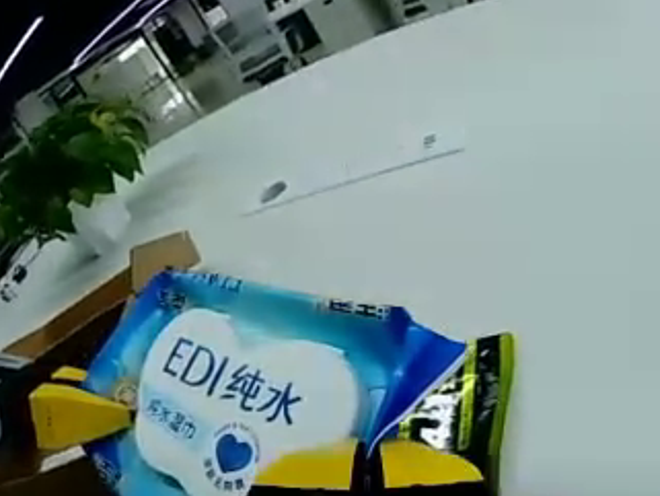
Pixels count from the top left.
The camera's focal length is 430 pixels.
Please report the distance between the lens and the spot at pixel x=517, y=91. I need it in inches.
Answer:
~17.4 in
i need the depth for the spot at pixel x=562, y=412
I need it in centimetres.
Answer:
~19.3 cm
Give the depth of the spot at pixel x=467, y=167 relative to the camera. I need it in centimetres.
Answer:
~38.6 cm
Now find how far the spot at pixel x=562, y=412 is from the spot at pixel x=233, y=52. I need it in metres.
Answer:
~3.506 m
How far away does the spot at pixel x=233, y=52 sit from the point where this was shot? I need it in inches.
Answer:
~124.3 in
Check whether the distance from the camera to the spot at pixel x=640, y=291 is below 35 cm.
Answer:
yep
